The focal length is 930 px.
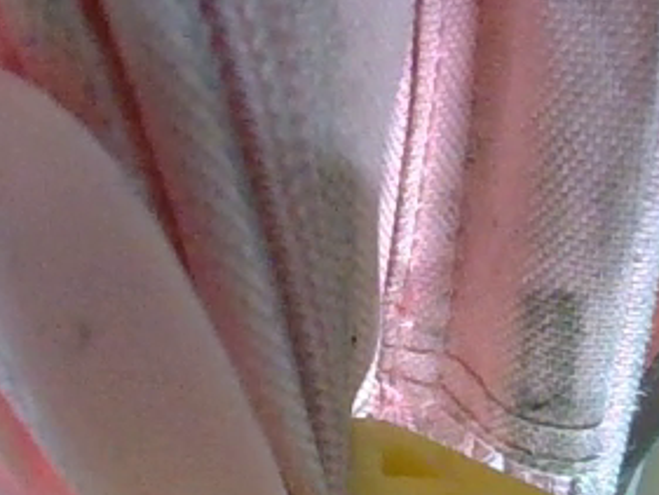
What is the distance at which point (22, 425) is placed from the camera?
0.068 m

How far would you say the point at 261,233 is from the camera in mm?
70

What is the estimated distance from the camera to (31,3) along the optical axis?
2.47 inches

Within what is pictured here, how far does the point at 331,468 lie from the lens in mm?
77

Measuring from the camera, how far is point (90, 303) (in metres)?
0.064

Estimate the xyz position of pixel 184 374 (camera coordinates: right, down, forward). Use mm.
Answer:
(-10, 9, 66)

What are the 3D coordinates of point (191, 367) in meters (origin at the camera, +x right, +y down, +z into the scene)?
(-0.010, 0.008, 0.066)

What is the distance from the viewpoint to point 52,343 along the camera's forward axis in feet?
0.210

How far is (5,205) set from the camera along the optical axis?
6.1cm

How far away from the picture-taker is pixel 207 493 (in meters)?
0.069

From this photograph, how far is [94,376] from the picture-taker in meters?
0.065

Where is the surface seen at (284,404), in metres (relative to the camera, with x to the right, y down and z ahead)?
(-0.003, 0.012, 0.072)
